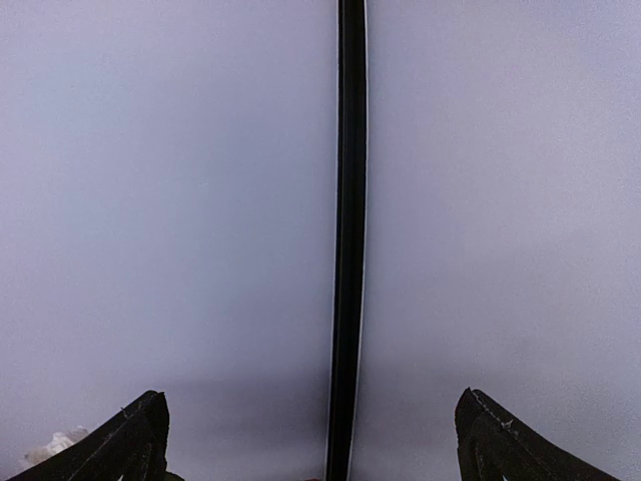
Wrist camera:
(1) what is distance of pixel (328, 301) to the camera
(Unit: centimetres) Just the number.
Solution: 48.0
(2) Need the farther of pixel (280, 338) and pixel (574, 83) from the camera.
Solution: pixel (280, 338)
(3) Straight-line distance, pixel (328, 301) to pixel (562, 246)? (Unit: centimetres) Just the number.
Solution: 33.7
(4) Which is closer: pixel (428, 396), pixel (562, 246)?
Solution: pixel (562, 246)
(5) So how far away from us is pixel (101, 32) in this picture? (Unit: centimetres) Just the number.
Solution: 33.7
(6) Depth of pixel (57, 312) from the viewer? (Unit: centimetres) Just the number.
Solution: 37.3
(7) Judging from the image, how far is pixel (574, 83) from pixel (57, 312)? (Unit: centimetres) Just the number.
Solution: 59.9
